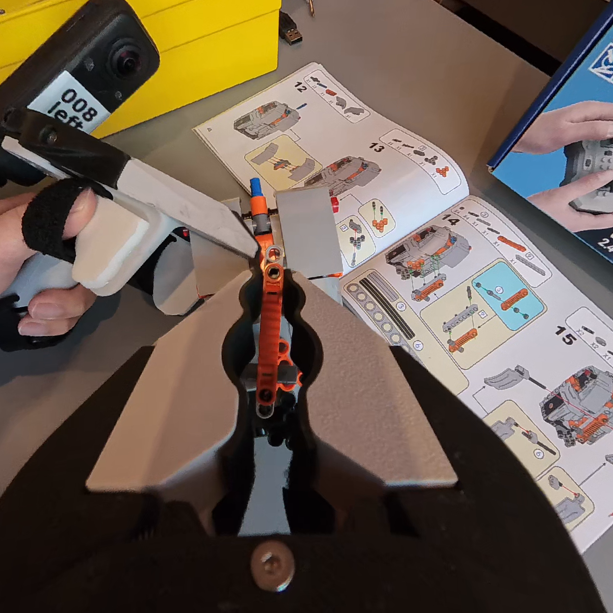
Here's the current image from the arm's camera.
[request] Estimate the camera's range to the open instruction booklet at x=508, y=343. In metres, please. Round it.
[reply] 0.23 metres
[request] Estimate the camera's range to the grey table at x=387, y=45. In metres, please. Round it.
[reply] 0.34 metres
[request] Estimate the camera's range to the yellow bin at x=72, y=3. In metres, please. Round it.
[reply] 0.21 metres
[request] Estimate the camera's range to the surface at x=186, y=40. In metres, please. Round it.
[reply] 0.26 metres
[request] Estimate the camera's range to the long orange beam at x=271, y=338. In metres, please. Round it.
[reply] 0.14 metres
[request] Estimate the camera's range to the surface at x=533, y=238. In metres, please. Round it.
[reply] 0.26 metres
